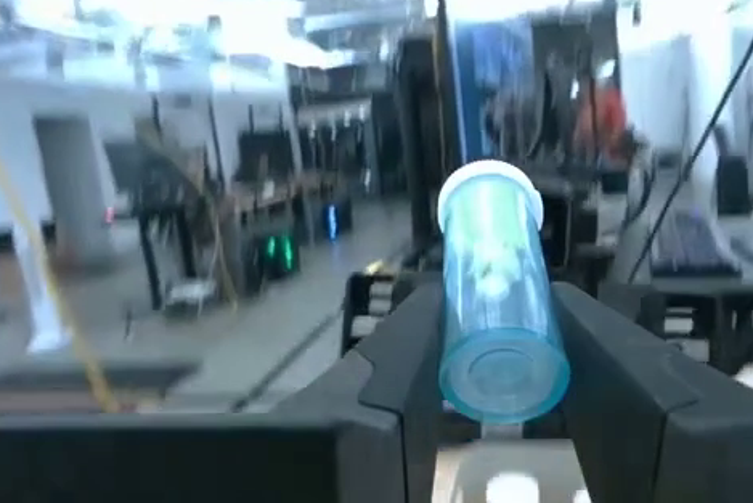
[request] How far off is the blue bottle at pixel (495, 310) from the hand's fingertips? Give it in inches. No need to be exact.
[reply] 1
